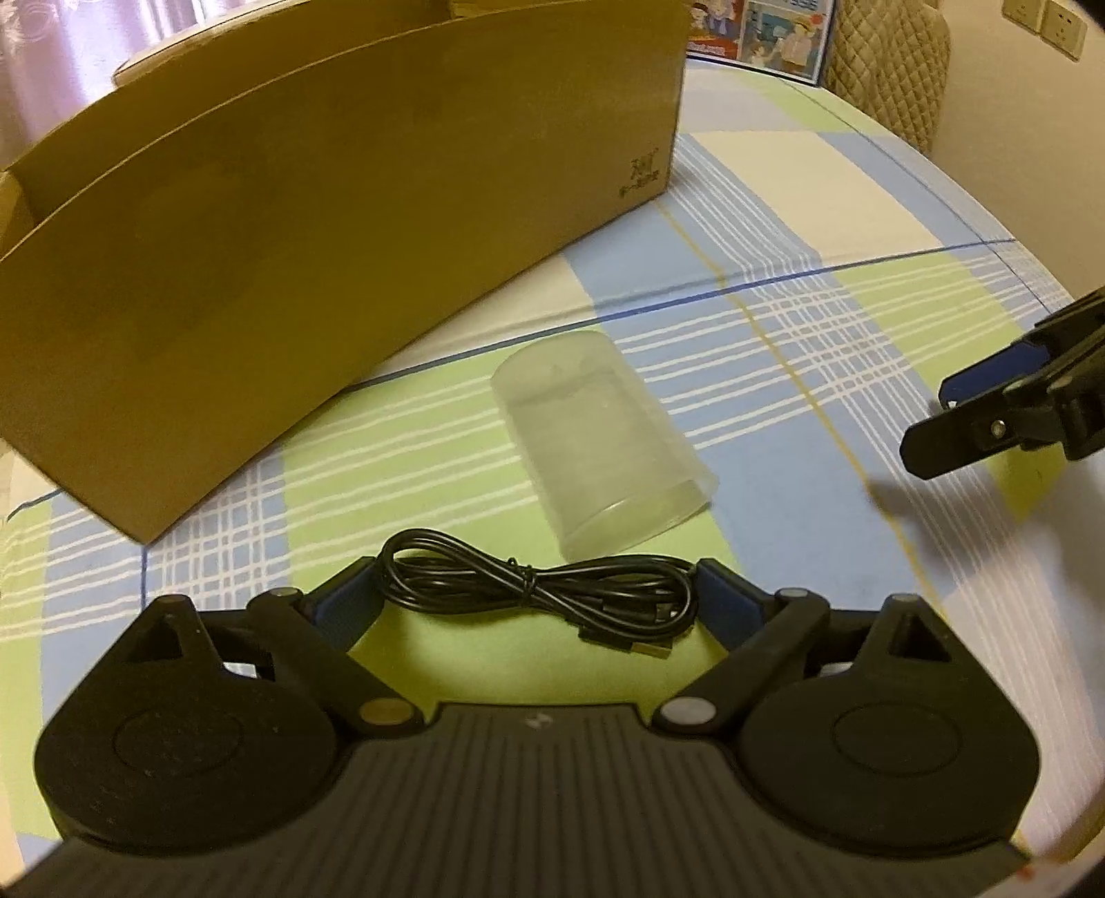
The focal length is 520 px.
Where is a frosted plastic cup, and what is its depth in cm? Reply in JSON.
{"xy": [600, 459], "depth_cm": 17.4}
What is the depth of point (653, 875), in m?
0.034
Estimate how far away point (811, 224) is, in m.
0.266
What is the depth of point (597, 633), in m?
0.140
